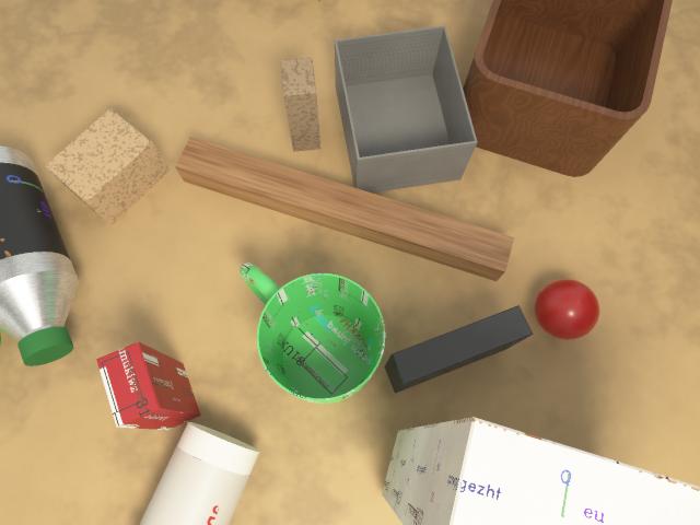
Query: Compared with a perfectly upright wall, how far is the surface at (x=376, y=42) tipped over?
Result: ~1°
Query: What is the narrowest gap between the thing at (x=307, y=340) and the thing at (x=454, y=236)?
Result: ~6.2 cm
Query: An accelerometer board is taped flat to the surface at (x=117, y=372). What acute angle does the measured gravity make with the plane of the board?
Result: ~90°
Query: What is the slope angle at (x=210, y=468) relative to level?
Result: ~12°
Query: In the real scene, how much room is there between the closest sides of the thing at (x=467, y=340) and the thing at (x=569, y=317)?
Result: ~2.4 cm
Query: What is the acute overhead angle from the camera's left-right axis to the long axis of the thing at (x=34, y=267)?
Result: ~62°
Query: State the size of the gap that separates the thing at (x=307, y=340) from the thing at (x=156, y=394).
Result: ~5.9 cm
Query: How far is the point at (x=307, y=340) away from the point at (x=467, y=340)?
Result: ~11.7 cm
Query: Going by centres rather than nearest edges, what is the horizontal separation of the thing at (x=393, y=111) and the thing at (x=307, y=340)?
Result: ~19.4 cm
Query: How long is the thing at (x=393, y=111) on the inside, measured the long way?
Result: ~9.9 cm
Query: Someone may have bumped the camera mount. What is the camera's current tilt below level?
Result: ~72°
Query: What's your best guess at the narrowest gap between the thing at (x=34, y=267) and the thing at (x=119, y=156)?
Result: ~1.2 cm
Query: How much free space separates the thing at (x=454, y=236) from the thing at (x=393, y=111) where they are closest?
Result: ~0.5 cm
